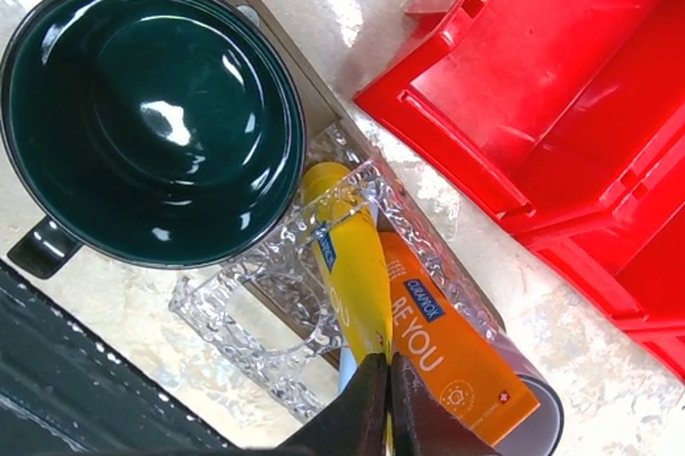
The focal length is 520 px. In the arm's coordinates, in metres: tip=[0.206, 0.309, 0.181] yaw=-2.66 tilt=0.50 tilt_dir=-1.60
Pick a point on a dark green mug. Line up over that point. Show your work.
Dark green mug: pixel (150, 107)
Where the gripper would land: (315, 212)
Gap right in the image ≈ -0.073 m
Gap up in the image ≈ 0.062 m
Image right, in the arm's axes = (cos(yaw), sin(yaw)) = (cos(-2.66), sin(-2.66)) = (-0.886, -0.463)
Image up, in the arm's axes = (-sin(yaw), cos(yaw)) = (0.463, -0.886)
Move = gap right · image right + gap up · image up = -0.073 · (-0.886, -0.463) + 0.062 · (0.463, -0.886) = (0.093, -0.021) m
New position = tip + move = (0.206, 0.309) + (0.093, -0.021) = (0.299, 0.288) m
Distance to move = √(0.093² + (-0.021)²) = 0.095 m
Already lined up (within 0.02 m)? 0.095 ≥ 0.02, so no
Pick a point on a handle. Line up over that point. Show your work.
Handle: pixel (45, 249)
Where the gripper would land: (315, 212)
Gap right in the image ≈ -0.105 m
Gap up in the image ≈ 0.021 m (as if seen from straight overhead; perspective puts the point's pixel below the landing spot)
Image right, in the arm's axes = (cos(yaw), sin(yaw)) = (cos(-2.66), sin(-2.66)) = (-0.886, -0.463)
Image up, in the arm's axes = (-sin(yaw), cos(yaw)) = (0.463, -0.886)
Move = gap right · image right + gap up · image up = -0.105 · (-0.886, -0.463) + 0.021 · (0.463, -0.886) = (0.103, 0.030) m
New position = tip + move = (0.206, 0.309) + (0.103, 0.030) = (0.309, 0.339) m
Distance to move = √(0.103² + 0.030²) = 0.107 m
Already lined up (within 0.02 m)? 0.107 ≥ 0.02, so no
